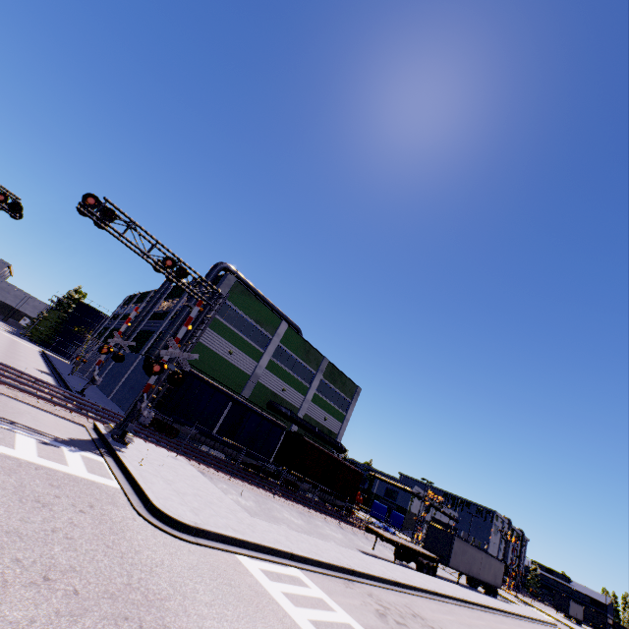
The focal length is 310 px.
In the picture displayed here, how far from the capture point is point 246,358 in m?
32.1

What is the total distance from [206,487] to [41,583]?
10651 millimetres

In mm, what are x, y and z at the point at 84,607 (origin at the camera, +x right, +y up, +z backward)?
(-3212, -4088, -4383)

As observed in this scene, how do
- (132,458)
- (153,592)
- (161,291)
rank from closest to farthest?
1. (153,592)
2. (132,458)
3. (161,291)

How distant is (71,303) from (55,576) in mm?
81964

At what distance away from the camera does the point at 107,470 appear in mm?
10617

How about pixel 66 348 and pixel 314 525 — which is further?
pixel 66 348

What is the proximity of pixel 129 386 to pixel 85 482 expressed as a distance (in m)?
23.5

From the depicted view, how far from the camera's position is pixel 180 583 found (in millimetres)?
6195

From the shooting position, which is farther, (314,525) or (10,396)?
(314,525)

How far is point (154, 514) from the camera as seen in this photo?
8.62 metres

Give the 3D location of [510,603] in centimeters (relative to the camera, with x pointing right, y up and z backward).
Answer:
(2149, -3172, -3447)

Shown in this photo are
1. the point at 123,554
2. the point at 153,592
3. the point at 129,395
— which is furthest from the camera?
the point at 129,395

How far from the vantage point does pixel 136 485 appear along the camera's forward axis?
9.95m

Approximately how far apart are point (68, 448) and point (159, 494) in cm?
381

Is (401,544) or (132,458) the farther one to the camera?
(401,544)

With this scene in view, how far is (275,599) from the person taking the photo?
7.62 meters

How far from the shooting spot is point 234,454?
83.9ft

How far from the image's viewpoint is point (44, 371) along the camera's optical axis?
28.2m

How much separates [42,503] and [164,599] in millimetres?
3331

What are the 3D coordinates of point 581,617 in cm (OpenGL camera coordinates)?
(5955, -6767, -7019)

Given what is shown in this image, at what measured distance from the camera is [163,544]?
24.3 ft

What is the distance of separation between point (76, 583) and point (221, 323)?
86.2 feet
